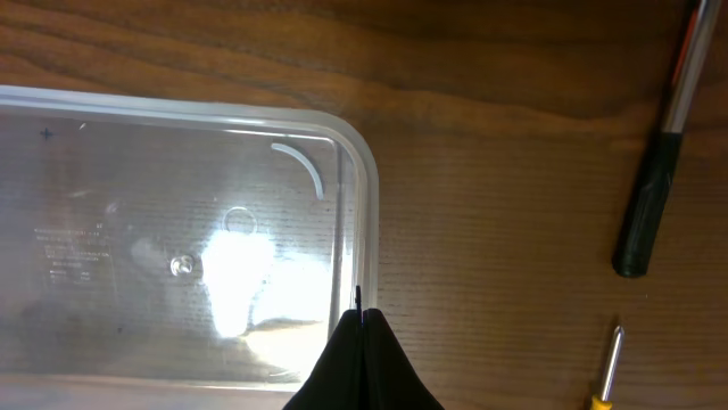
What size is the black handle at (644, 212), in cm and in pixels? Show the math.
Actual size ≈ 8.1 cm
Edges: (626, 276), (667, 132)
Apparent size = sqrt((667 - 626)^2 + (276 - 132)^2) = 150 px
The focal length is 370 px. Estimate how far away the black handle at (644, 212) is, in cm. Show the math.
Distance from the camera = focal length * actual size / apparent size = 370 * 8.1 / 150 = 20.0 cm
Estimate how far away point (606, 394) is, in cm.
23.3
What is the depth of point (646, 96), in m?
0.20
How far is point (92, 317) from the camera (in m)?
0.22
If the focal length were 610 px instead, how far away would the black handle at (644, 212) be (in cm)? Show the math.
Distance from the camera = focal length * actual size / apparent size = 610 * 8.1 / 150 = 32.9 cm
